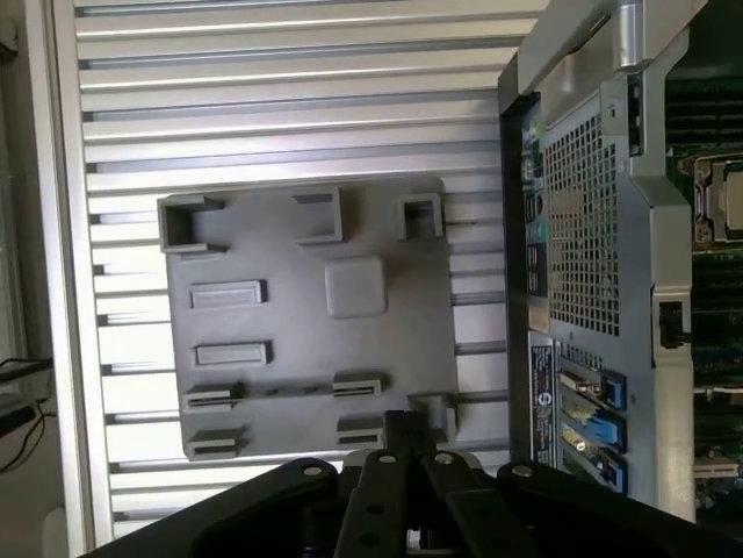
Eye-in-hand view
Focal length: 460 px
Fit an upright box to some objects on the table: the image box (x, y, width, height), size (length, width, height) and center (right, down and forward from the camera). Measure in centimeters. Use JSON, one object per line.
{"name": "gray plastic tray", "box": [159, 177, 297, 282], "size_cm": [21.5, 20.2, 14.7], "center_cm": [-4.6, 3.1, 28.8]}

